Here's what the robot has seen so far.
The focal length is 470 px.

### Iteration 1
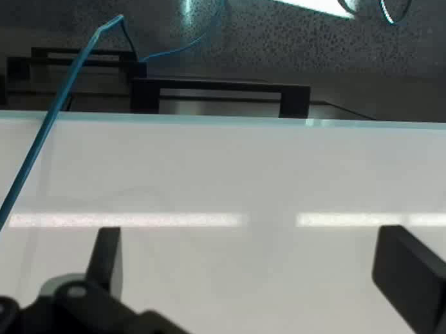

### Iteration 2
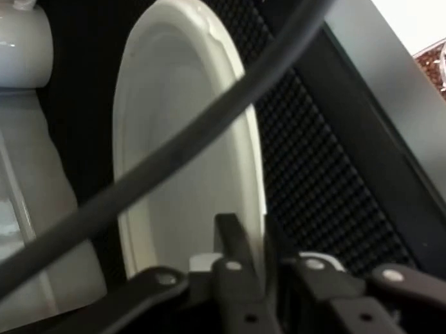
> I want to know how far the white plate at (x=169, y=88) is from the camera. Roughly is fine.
Approx. 0.23 m
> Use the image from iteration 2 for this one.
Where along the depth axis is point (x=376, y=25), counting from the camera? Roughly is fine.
Approx. 0.23 m
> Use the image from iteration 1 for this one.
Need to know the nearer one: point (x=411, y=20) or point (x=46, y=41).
Point (x=46, y=41)
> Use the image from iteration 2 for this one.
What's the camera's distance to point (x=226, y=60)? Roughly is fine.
Approx. 0.17 m
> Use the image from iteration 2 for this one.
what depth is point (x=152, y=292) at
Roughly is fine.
Approx. 0.11 m
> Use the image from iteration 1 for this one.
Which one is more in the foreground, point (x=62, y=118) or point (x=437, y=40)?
Point (x=62, y=118)
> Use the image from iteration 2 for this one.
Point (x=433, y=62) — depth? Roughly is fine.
Approx. 0.68 m
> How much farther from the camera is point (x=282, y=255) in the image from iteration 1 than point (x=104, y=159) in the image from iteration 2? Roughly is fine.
0.13 m
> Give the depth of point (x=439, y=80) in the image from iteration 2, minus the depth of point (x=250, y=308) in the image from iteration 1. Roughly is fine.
0.12 m
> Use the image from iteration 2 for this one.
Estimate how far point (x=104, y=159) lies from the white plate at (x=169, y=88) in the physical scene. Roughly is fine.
Approx. 0.19 m
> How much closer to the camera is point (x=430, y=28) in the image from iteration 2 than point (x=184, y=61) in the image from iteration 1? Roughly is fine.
0.40 m
